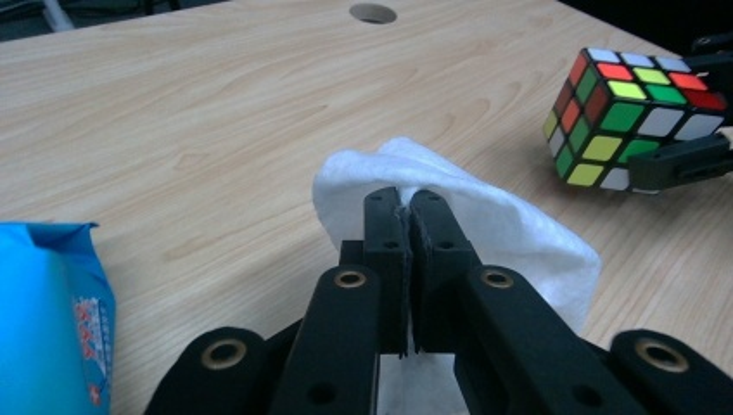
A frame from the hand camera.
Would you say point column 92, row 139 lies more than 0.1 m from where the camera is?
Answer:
Yes.
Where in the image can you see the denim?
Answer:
No denim visible.
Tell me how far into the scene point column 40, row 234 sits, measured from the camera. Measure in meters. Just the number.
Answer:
0.125
